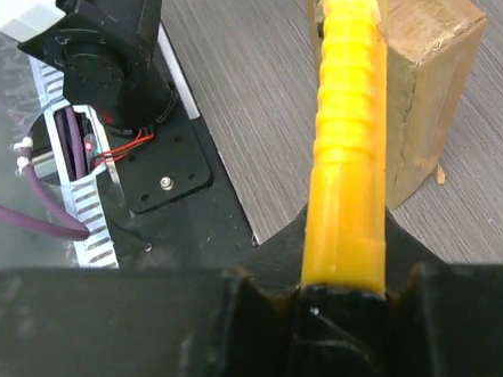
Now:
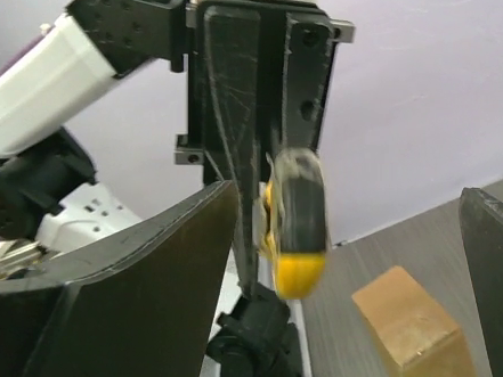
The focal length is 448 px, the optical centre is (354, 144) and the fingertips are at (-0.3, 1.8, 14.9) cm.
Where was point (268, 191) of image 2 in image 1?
out of view
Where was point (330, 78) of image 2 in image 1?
out of view
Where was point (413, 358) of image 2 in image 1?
[429, 51]
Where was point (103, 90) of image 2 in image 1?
out of view
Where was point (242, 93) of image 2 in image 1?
out of view
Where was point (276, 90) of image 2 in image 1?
out of view
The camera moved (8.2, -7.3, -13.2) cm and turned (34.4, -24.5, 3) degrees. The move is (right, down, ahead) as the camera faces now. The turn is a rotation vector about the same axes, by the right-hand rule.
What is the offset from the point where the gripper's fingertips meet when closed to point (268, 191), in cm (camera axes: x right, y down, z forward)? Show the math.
Match in image 1: out of view, so can't triangulate
Depth ≈ 19.0 cm
Right of the camera = (x − centre x) × depth ÷ focal length = (268 − 354) × 19.0 ÷ 448 = -3.6 cm
Down from the camera = (y − centre y) × depth ÷ focal length = (191 − 144) × 19.0 ÷ 448 = 2.0 cm
Offset = (right, down, depth) − fingertips = (-3.6, 2.0, 19.0) − (-0.3, 1.8, 14.9) = (-3.3, 0.2, 4.1) cm
If I closed now, would that point be between the fingertips? no
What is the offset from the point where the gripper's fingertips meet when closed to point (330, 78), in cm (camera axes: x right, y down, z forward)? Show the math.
Match in image 1: out of view, so can't triangulate
Depth ≈ 22.2 cm
Right of the camera = (x − centre x) × depth ÷ focal length = (330 − 354) × 22.2 ÷ 448 = -1.2 cm
Down from the camera = (y − centre y) × depth ÷ focal length = (78 − 144) × 22.2 ÷ 448 = -3.3 cm
Offset = (right, down, depth) − fingertips = (-1.2, -3.3, 22.2) − (-0.3, 1.8, 14.9) = (-0.9, -5.1, 7.3) cm
If I closed now, would that point be between the fingertips? no
